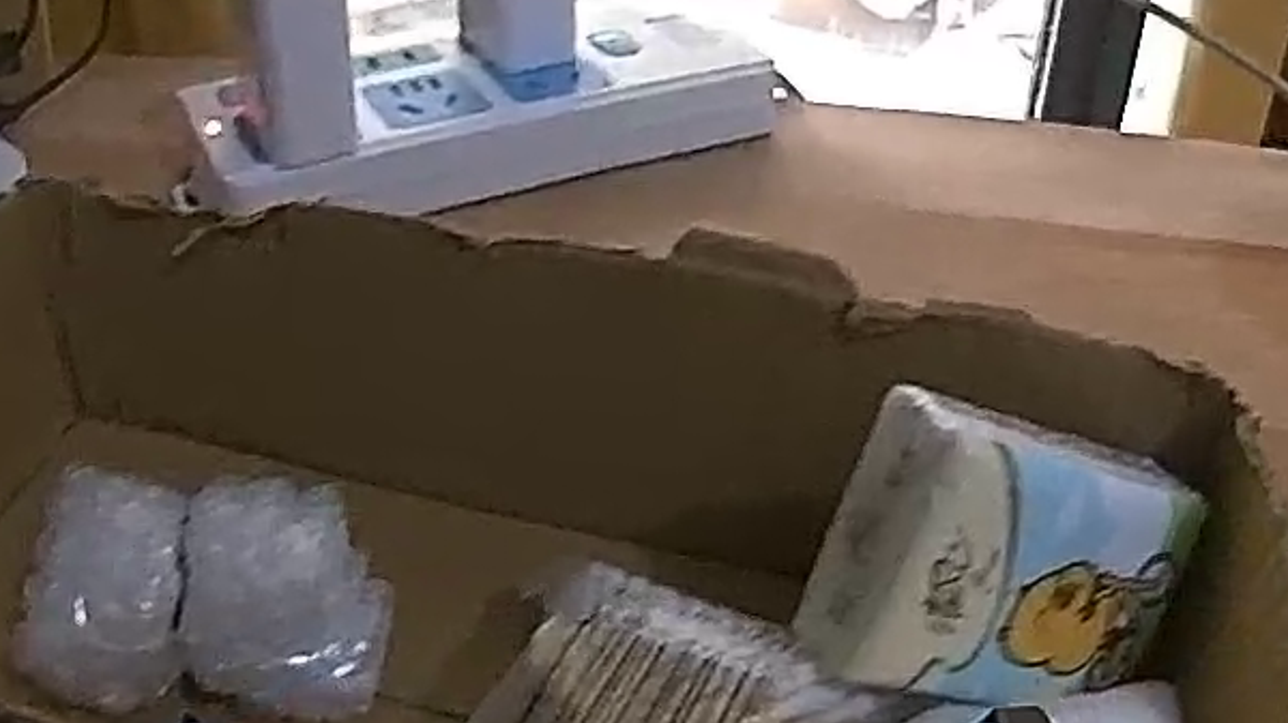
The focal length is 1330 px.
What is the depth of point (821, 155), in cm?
43.2
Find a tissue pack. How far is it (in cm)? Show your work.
Pixel: (994, 565)
Edges: (955, 698), (1044, 429)
Size in the image = sqrt((1044 - 955)**2 + (698 - 429)**2) = 283 px
True size ~ 4.7 cm
Distance = focal length * true size / size in the image = 1330 * 4.7 / 283 = 22.1 cm
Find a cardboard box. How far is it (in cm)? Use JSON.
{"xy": [505, 410], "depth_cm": 27.4}
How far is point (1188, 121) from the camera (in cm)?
93.7
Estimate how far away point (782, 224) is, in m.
0.399
